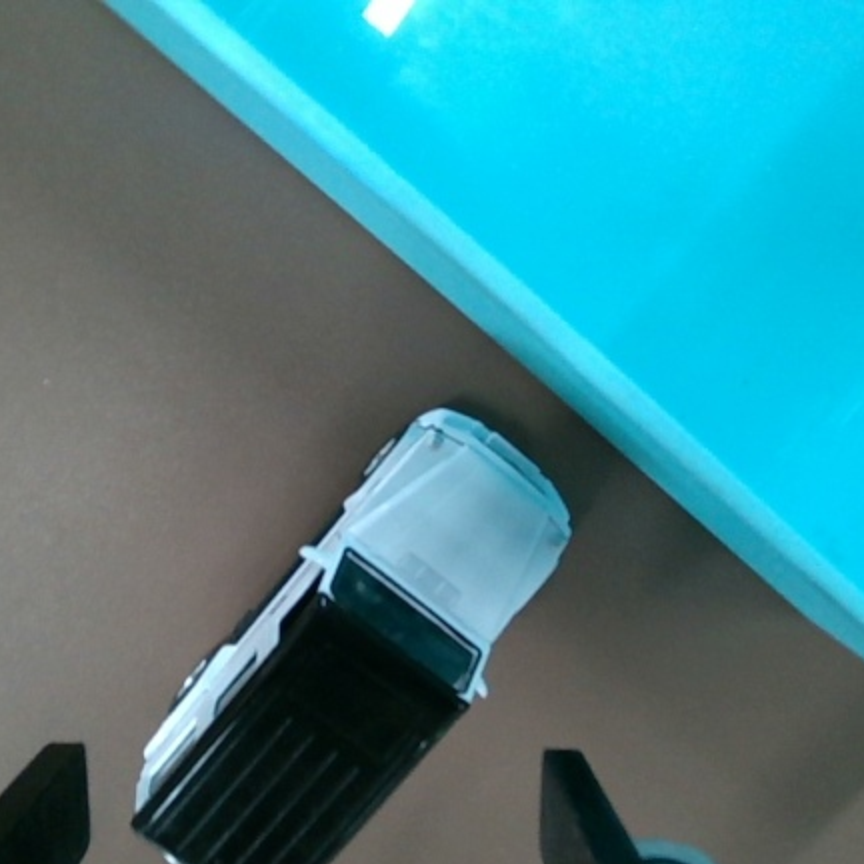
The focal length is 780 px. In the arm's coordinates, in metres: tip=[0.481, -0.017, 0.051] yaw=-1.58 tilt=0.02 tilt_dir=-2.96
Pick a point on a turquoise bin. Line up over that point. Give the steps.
Turquoise bin: at (721, 215)
Spot straight below the gripper: (323, 747)
Offset right in the picture: about 0.105 m
Offset up in the picture: about 0.123 m
Picture right, in the arm's axes = (cos(yaw), sin(yaw)) = (cos(-1.58), sin(-1.58)) = (-0.009, -1.000)
Picture up, in the arm's axes = (-sin(yaw), cos(yaw)) = (1.000, -0.009)
Move = offset right * picture right + offset up * picture up = 0.105 * (-0.009, -1.000) + 0.123 * (1.000, -0.009) = (0.122, -0.106) m
Goal = tip + move = (0.481, -0.017) + (0.122, -0.106) = (0.603, -0.123) m
Length of the move = sqrt(0.122^2 + (-0.106)^2) = 0.162 m
Lined up already (within 0.02 m)? 0.162 >= 0.02, so no
